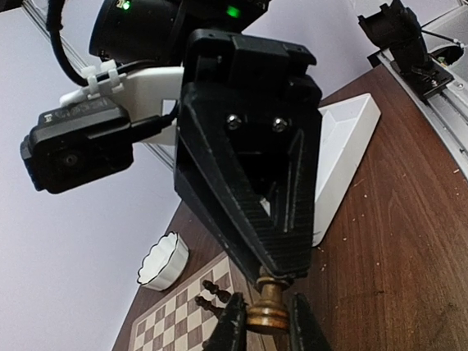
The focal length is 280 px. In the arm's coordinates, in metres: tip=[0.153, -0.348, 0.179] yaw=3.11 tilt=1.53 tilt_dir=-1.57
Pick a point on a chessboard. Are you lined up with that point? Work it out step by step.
Chessboard: pixel (176, 325)
Where the gripper would land if it went straight down: (268, 305)
Error right in the image ~ -0.285 m
Error up in the image ~ 0.138 m (measured parallel to the ground, though from here the point appears below the landing spot)
Image right, in the arm's axes = (cos(yaw), sin(yaw)) = (cos(3.11), sin(3.11)) = (-1.000, 0.032)
Image up, in the arm's axes = (-sin(yaw), cos(yaw)) = (-0.032, -1.000)
Move = error right * image right + error up * image up = -0.285 * (-1.000, 0.032) + 0.138 * (-0.032, -1.000) = (0.281, -0.147) m
New position = tip + move = (0.153, -0.348) + (0.281, -0.147) = (0.434, -0.495) m
Distance to move = sqrt(0.281**2 + (-0.147)**2) = 0.317 m
Lined up (within 0.02 m)? 0.317 >= 0.02, so no
